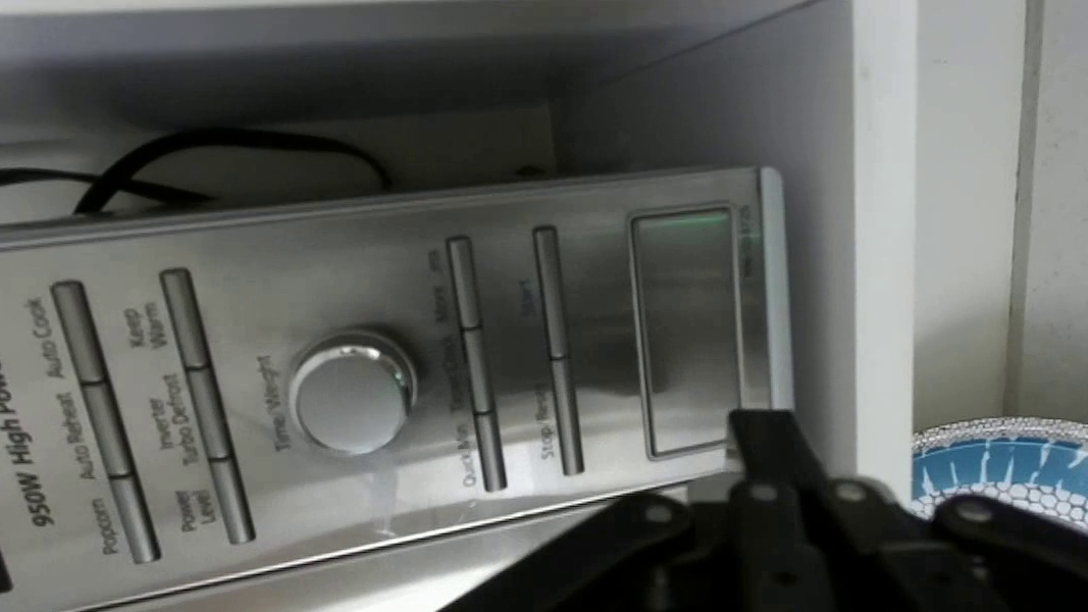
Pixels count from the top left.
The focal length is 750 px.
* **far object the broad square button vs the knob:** the broad square button
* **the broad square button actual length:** 6.6 cm
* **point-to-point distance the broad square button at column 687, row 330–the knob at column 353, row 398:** 8.9 cm
